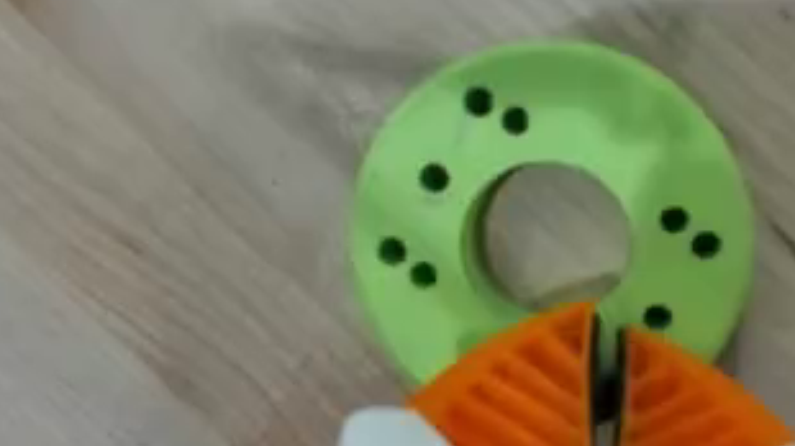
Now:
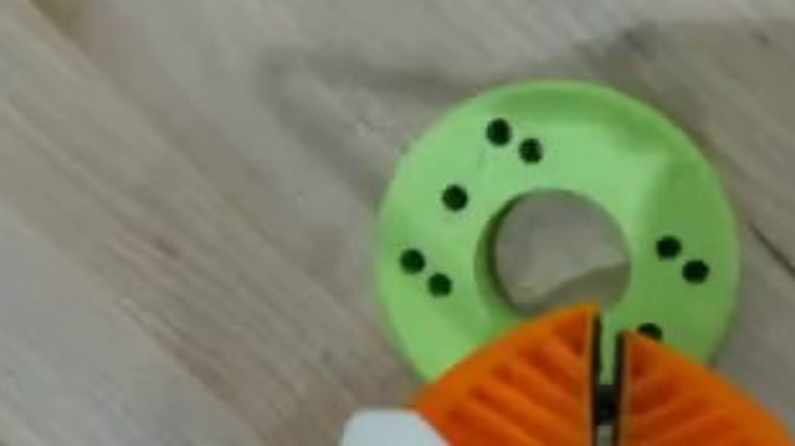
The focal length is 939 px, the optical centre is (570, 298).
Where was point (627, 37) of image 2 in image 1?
[634, 12]
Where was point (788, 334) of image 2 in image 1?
out of view
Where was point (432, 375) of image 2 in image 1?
[422, 377]
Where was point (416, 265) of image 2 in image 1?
[397, 254]
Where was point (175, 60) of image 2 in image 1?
[137, 37]
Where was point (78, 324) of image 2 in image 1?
[36, 325]
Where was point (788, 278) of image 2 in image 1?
out of view
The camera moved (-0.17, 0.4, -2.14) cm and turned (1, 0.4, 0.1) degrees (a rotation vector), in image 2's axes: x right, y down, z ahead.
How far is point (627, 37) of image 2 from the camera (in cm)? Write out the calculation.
Match in image 1: (634, 12)
Lens distortion: small
With the camera's turn undone = (634, 12) rotated by (-1, -0.4, -0.1) degrees = (627, 30)
Shift in y = 30 − 37 = -7 px, too small to triangulate
Depth ≈ 23.5 cm
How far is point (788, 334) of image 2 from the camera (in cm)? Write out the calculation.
Match in image 1: out of view, so can't triangulate
Depth ≈ 24.5 cm
